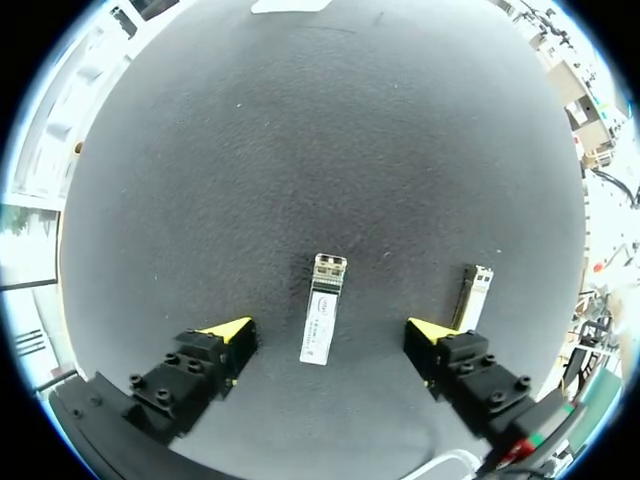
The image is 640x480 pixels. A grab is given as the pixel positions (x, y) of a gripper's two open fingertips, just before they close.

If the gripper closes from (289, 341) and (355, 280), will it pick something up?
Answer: No

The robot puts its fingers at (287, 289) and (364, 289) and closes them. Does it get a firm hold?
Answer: Yes

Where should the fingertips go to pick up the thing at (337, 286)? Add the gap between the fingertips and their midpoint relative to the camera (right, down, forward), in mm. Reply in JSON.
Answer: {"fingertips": [[284, 306], [358, 318]], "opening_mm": 36, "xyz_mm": [-4, 33, 97]}

